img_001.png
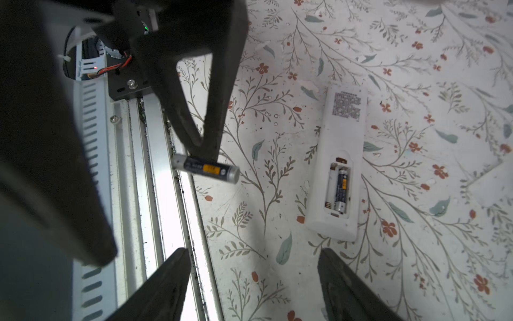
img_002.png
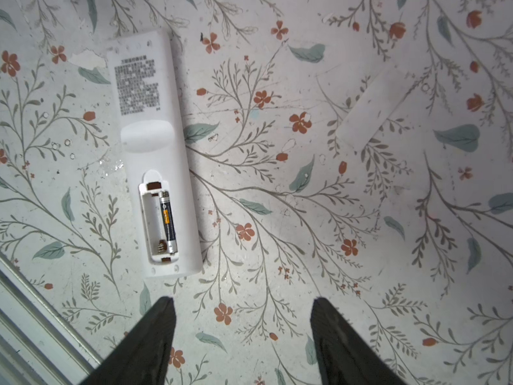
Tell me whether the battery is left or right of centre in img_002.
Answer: left
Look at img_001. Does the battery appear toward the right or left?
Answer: right
